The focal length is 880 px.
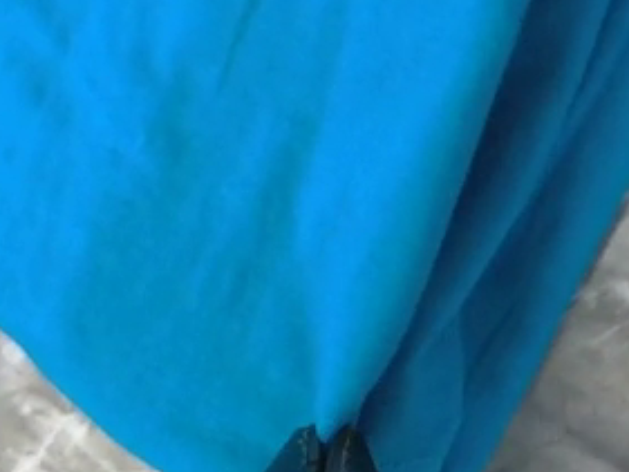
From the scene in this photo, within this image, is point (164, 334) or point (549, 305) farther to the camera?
point (164, 334)

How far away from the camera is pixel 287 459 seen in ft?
0.41

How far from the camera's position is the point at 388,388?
0.15 metres

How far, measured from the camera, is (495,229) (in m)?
0.15

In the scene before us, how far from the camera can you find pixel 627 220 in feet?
0.47

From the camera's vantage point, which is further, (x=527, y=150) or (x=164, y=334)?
(x=164, y=334)

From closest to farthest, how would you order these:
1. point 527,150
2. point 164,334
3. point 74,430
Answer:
1. point 527,150
2. point 164,334
3. point 74,430

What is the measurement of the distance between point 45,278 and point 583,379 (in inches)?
4.83

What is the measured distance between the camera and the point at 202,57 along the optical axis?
0.18 metres

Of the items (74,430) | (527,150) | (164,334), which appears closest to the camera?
(527,150)

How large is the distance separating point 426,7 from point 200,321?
8.1cm

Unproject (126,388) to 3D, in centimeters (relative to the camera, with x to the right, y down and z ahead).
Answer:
(-4.2, 3.4, 19.8)

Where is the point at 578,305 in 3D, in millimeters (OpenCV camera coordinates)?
(46, 12, 152)

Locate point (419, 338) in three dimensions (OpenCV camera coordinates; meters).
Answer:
(0.018, 0.018, 0.151)

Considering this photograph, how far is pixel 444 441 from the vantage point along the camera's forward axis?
0.533ft

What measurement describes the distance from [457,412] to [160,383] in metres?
0.07

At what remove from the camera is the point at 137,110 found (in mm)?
187

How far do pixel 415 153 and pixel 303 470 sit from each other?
0.06 metres

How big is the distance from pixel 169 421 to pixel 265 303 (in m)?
0.04

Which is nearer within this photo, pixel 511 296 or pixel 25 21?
pixel 511 296

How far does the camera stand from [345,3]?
6.07 inches

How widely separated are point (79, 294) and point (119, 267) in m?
0.01

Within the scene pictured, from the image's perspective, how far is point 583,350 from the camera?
15.3cm
